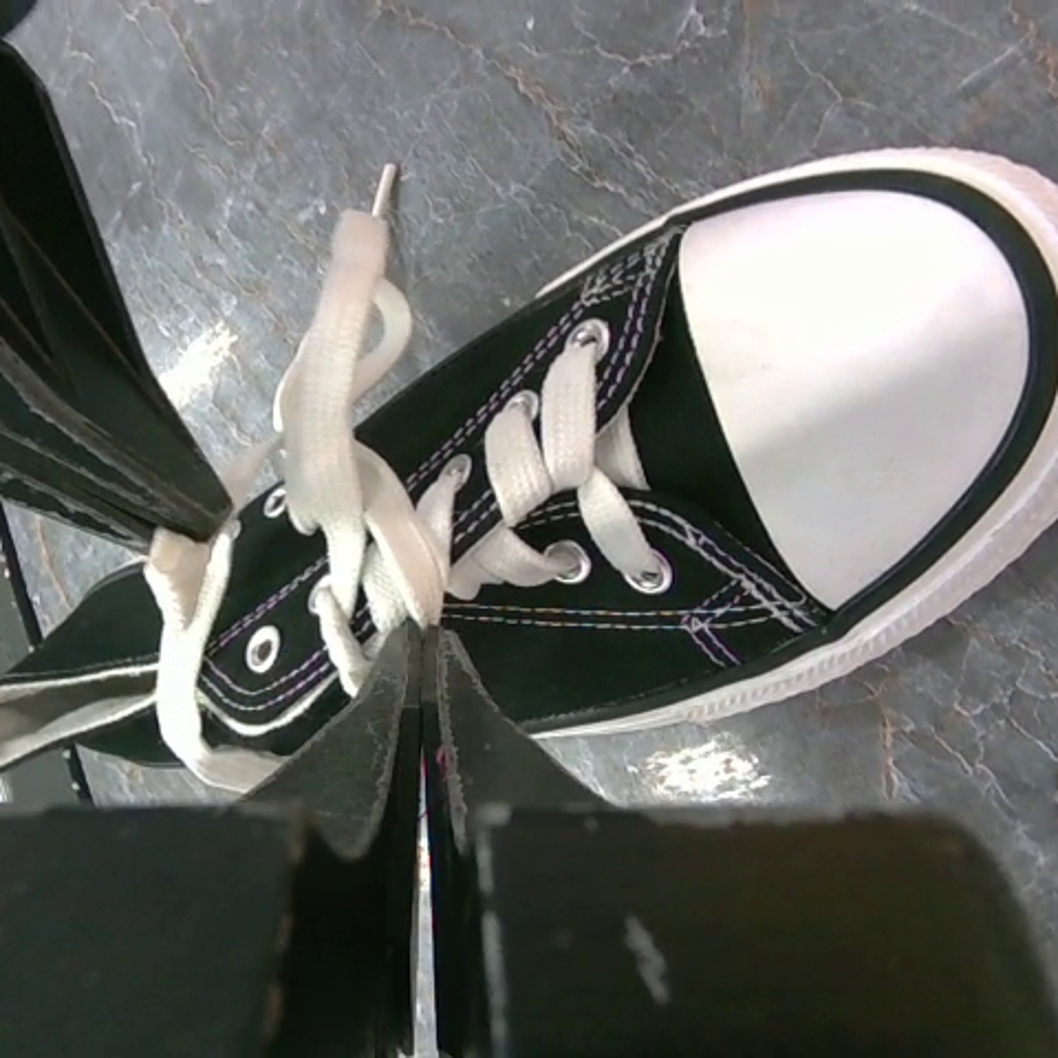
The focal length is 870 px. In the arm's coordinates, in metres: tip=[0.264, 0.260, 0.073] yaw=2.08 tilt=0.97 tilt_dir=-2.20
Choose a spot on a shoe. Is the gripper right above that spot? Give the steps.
Shoe: at (761, 439)
Spot straight below the gripper: (504, 631)
Error right in the picture ≈ 0.052 m
Error up in the picture ≈ 0.035 m
Picture right, in the arm's axes = (cos(yaw), sin(yaw)) = (cos(2.08), sin(2.08)) = (-0.487, 0.873)
Picture up, in the arm's axes = (-sin(yaw), cos(yaw)) = (-0.873, -0.487)
Move = error right · picture right + error up · picture up = 0.052 · (-0.487, 0.873) + 0.035 · (-0.873, -0.487) = (-0.056, 0.028) m
New position = tip + move = (0.264, 0.260) + (-0.056, 0.028) = (0.208, 0.288) m
Length of the move = √((-0.056)² + 0.028²) = 0.063 m
Lined up (within 0.02 m)? 0.063 ≥ 0.02, so no
